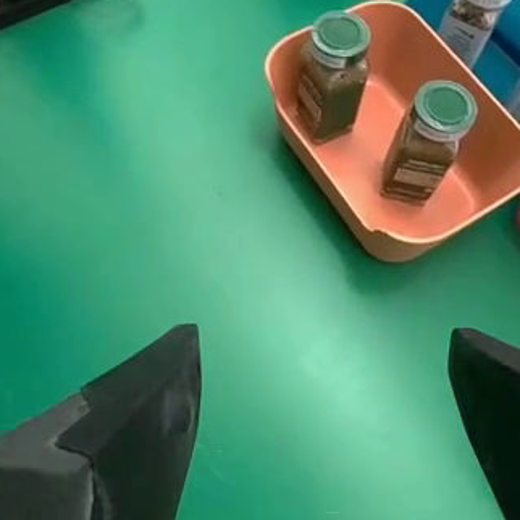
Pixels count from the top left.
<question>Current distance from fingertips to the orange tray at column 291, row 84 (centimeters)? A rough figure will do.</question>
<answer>39</answer>
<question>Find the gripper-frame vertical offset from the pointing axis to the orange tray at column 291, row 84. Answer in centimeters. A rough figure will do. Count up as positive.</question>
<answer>4</answer>
